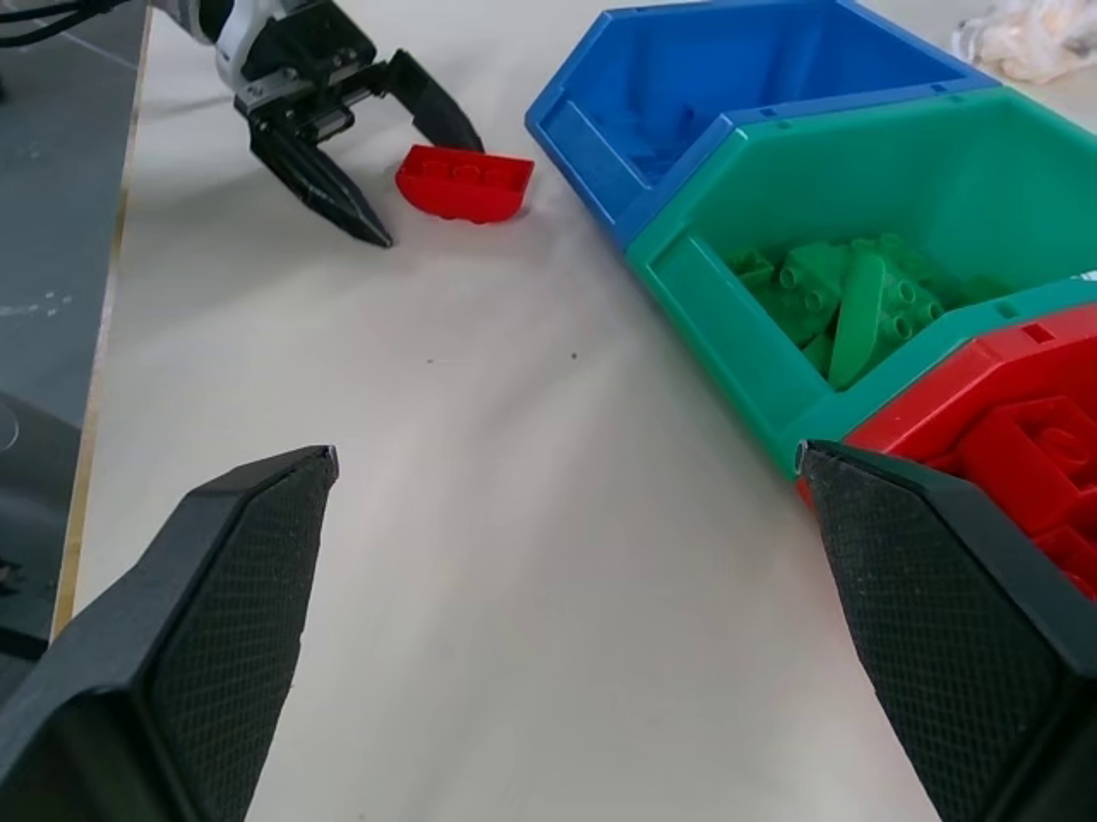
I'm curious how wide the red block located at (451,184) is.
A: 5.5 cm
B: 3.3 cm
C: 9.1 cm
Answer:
B: 3.3 cm
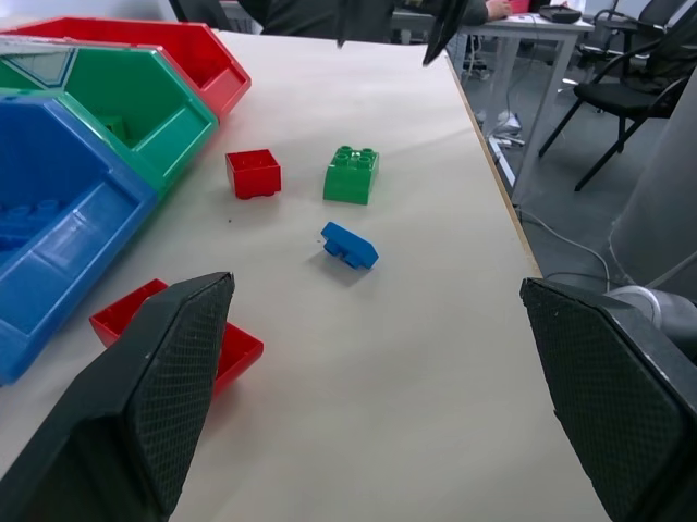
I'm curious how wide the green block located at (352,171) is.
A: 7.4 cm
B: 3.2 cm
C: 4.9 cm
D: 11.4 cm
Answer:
B: 3.2 cm
